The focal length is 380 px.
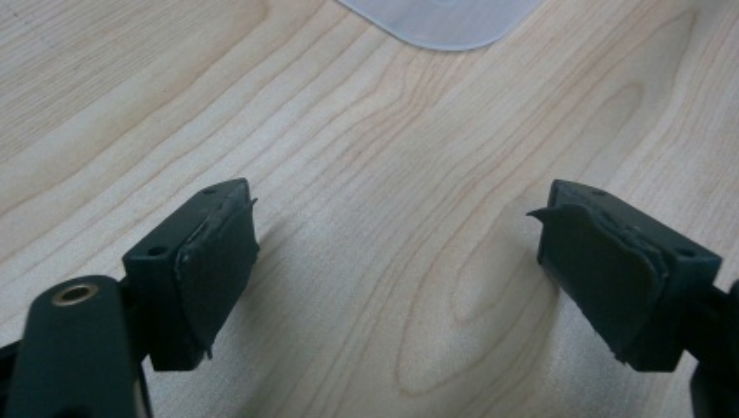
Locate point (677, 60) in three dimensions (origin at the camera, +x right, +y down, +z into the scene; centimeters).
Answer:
(10.9, -5.3, 13.3)

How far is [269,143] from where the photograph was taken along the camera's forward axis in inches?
4.61

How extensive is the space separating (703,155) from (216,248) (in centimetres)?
14.2

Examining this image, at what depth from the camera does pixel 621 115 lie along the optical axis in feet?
0.403

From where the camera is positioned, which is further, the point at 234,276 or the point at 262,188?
the point at 262,188

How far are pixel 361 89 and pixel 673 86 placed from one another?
10.7 cm

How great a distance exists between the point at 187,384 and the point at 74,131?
88 mm

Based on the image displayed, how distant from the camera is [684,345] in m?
0.063

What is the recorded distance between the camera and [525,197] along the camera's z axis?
110 mm

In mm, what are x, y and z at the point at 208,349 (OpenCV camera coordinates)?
(-29, 25, 67)

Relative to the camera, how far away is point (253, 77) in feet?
0.420

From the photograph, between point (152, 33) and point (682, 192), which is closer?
point (682, 192)

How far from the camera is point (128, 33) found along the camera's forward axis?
136 millimetres

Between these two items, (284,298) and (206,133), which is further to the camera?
(206,133)

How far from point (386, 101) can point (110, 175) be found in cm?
8.7

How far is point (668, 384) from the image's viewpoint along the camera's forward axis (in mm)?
89

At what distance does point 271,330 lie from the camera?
0.094 meters

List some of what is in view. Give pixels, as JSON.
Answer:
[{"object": "clear box", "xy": [440, 21]}]
